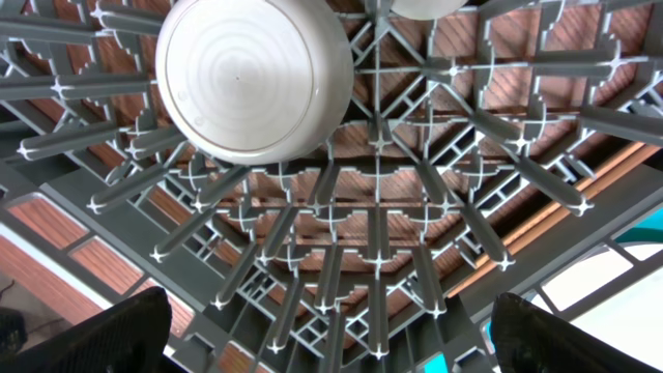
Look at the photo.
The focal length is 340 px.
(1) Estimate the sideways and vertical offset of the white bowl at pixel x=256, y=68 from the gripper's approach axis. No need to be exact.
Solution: left by 4 centimeters and up by 5 centimeters
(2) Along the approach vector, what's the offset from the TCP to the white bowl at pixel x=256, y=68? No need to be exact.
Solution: 11 centimeters
